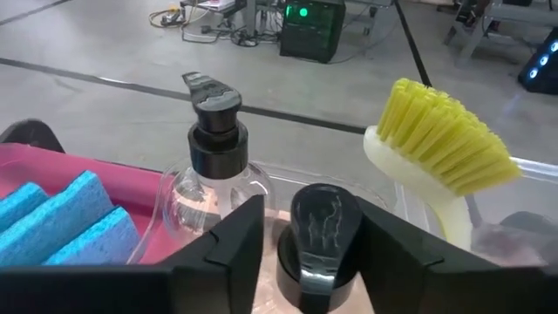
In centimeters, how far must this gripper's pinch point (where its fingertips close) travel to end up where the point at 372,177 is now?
158.8

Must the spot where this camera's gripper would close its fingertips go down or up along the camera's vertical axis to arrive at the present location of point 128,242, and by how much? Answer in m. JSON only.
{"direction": "down", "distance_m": 0.054}

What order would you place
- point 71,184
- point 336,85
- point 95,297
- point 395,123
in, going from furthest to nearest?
point 336,85, point 71,184, point 395,123, point 95,297

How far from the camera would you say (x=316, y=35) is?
95.35 inches

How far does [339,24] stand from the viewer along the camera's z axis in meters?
2.388

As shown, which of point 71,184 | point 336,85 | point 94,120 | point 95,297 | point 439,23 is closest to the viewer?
point 95,297

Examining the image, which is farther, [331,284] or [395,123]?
[395,123]

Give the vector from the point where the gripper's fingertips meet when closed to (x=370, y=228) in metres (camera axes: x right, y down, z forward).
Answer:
(0.017, 0.002, -0.025)

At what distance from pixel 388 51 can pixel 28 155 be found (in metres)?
3.068

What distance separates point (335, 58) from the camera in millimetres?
2635

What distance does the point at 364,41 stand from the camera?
9.639ft

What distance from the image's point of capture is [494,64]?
2.828 m

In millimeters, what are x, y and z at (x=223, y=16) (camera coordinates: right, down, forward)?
(-570, -1474, 2934)

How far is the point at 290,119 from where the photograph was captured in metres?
1.906

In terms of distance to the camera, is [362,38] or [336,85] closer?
[336,85]

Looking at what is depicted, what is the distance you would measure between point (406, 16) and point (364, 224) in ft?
14.270

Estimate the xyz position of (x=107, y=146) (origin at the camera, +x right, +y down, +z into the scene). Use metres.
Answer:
(-0.954, -0.063, 1.577)

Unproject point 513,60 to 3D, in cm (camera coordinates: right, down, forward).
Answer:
(243.6, -101.3, 292.2)

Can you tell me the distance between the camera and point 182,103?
1.929 meters

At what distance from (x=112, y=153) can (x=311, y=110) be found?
1.276 metres

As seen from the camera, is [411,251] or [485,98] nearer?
[411,251]

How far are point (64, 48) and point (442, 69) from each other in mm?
3308

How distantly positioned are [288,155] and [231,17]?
6.843 ft

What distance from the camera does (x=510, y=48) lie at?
9.632ft

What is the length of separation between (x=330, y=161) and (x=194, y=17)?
7.531ft

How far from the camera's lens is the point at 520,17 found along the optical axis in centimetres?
236.7

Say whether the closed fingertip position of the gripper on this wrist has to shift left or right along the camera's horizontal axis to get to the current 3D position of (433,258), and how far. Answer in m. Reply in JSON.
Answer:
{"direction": "right", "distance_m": 0.023}
